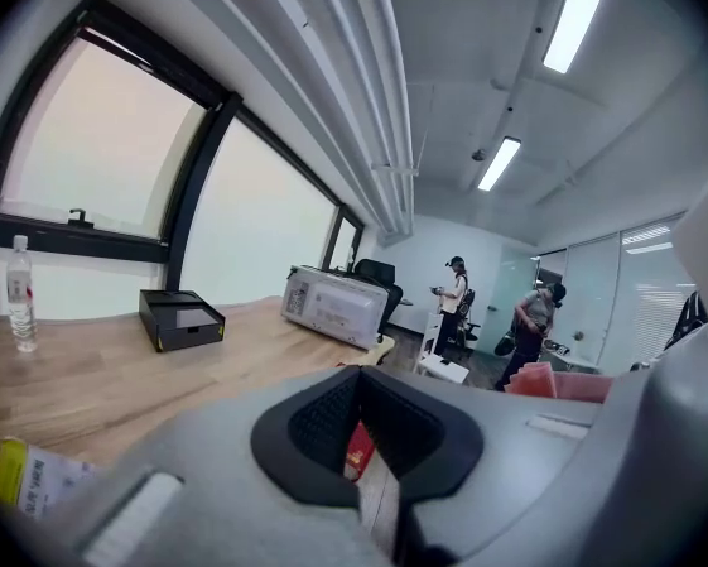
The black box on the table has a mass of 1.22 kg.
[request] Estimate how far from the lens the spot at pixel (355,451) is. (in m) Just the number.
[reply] 0.27
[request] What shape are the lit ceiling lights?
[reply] Long rectangles
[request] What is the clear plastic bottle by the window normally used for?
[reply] It is normally used for holding drinking water.
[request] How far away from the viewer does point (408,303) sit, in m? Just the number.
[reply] 3.14
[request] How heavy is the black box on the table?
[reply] The black box has a mass of 1.22 kg.
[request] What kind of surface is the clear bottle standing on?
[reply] It is standing on a light wooden tabletop.
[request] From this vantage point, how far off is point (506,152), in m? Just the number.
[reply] 1.58
